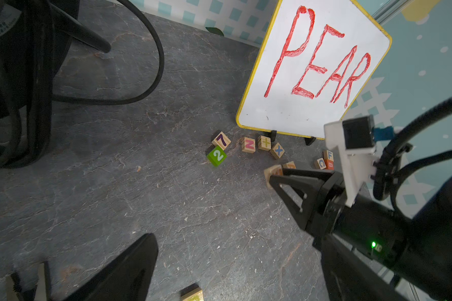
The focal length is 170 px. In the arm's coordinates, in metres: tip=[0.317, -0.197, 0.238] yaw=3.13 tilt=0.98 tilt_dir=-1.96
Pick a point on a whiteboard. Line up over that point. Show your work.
Whiteboard: at (295, 109)
Going straight down, the gripper lands at: (169, 233)
Error right in the picture ≈ 0.242 m
Error up in the picture ≈ 0.257 m
Picture right, in the arm's axes = (cos(yaw), sin(yaw)) = (cos(3.13), sin(3.13)) = (-1.000, 0.012)
Picture up, in the arm's axes = (-sin(yaw), cos(yaw)) = (-0.012, -1.000)
Move = error right * picture right + error up * picture up = 0.242 * (-1.000, 0.012) + 0.257 * (-0.012, -1.000) = (-0.245, -0.254) m
Goal = tip + move = (0.317, -0.197) + (-0.245, -0.254) = (0.072, -0.451) m
Distance to move = sqrt((-0.245)^2 + (-0.254)^2) = 0.353 m
Lined up before the move (within 0.02 m)? 0.353 >= 0.02, so no
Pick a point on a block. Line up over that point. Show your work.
Block: at (221, 140)
Going straight down, the gripper lands at: (169, 233)
Error right in the picture ≈ 0.076 m
Error up in the picture ≈ 0.167 m
Picture right, in the arm's axes = (cos(yaw), sin(yaw)) = (cos(3.13), sin(3.13)) = (-1.000, 0.012)
Picture up, in the arm's axes = (-sin(yaw), cos(yaw)) = (-0.012, -1.000)
Move = error right * picture right + error up * picture up = 0.076 * (-1.000, 0.012) + 0.167 * (-0.012, -1.000) = (-0.078, -0.166) m
Goal = tip + move = (0.317, -0.197) + (-0.078, -0.166) = (0.239, -0.363) m
Distance to move = sqrt((-0.078)^2 + (-0.166)^2) = 0.183 m
Lined up before the move (within 0.02 m)? 0.183 >= 0.02, so no
